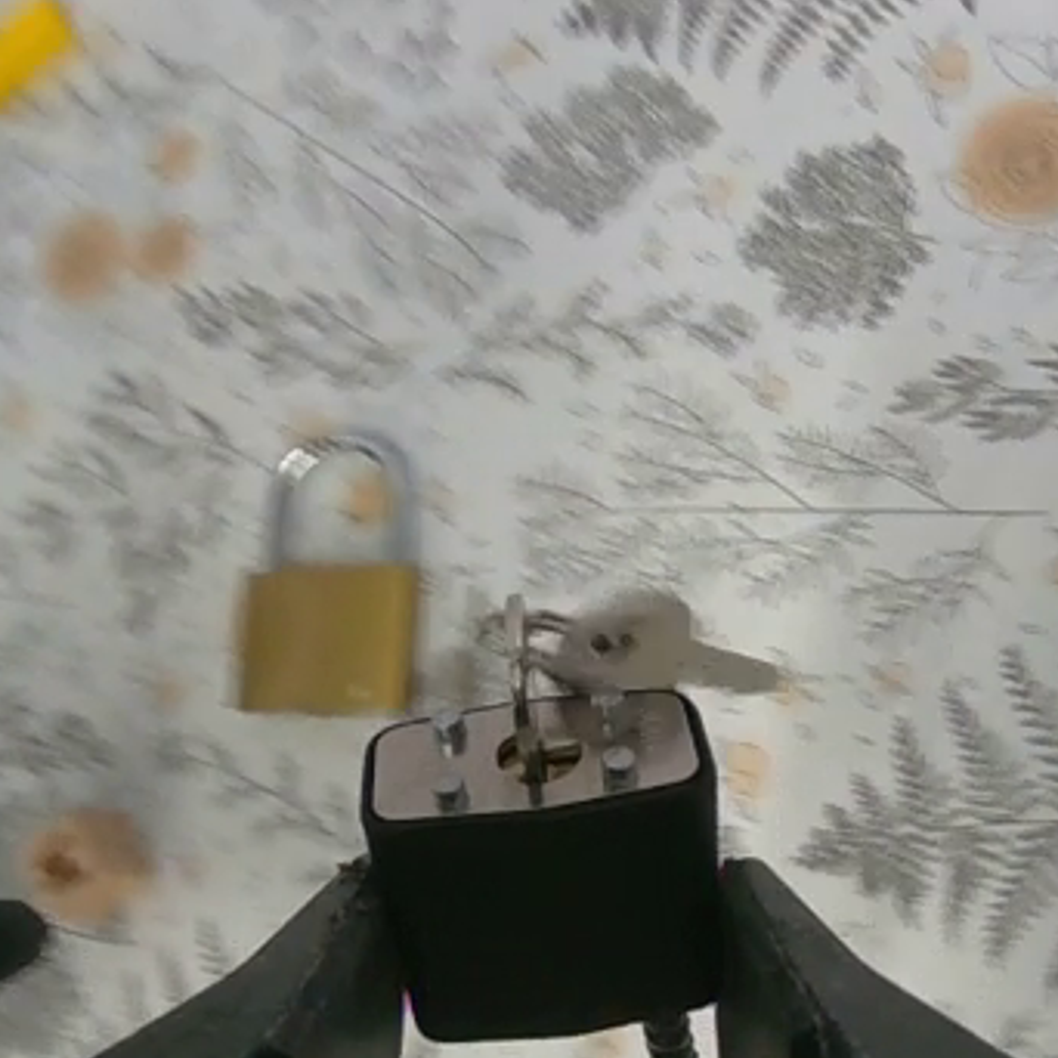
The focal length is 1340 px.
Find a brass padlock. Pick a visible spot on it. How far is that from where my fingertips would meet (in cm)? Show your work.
Where the fingertips would meet: at (559, 888), depth ≈ 14.9 cm
Brass padlock: at (329, 614), depth ≈ 45.5 cm
Ahead = object depth - fingertip depth = 45.5 - 14.9 = 30.6 cm
Right of the fingertips ≈ -8.0 cm
Down from the fingertips ≈ -5.5 cm
Straight-line distance = √(ahead² + right² + down²) = √(30.6² + (-8.0)² + (-5.5)²) = 32.1 cm
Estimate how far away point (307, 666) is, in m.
0.46
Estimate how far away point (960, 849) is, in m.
0.39
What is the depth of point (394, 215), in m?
0.48
